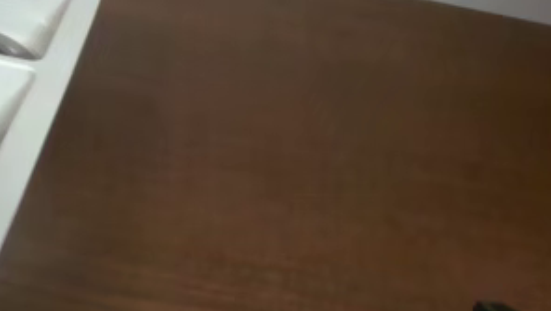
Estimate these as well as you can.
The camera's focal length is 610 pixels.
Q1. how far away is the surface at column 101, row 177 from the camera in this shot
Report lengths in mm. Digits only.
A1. 327

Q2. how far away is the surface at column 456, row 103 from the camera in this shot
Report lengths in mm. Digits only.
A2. 497

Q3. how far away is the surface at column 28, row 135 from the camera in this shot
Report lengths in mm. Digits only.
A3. 264

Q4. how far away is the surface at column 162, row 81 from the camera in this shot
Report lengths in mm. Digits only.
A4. 411

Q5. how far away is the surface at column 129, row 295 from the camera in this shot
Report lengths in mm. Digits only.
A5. 279

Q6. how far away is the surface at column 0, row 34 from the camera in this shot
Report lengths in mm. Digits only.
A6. 374

